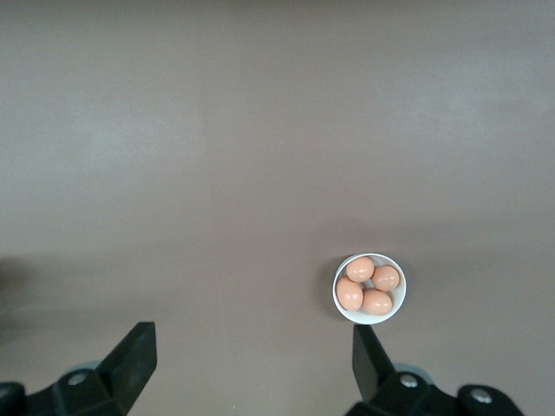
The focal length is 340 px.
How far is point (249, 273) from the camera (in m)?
0.569
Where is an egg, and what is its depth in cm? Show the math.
Position in the image: (348, 290)
Edge pixels: (347, 278), (352, 309)
Apparent span = √((352 − 347)² + (309 − 278)²) = 31 px
Actual span ≈ 5.0 cm
Depth = focal length × actual span ÷ apparent span = 340 × 5.0 ÷ 31 = 54.8 cm
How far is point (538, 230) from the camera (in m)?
0.569
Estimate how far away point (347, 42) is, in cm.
52.5
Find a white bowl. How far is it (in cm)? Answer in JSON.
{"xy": [359, 316], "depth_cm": 54.5}
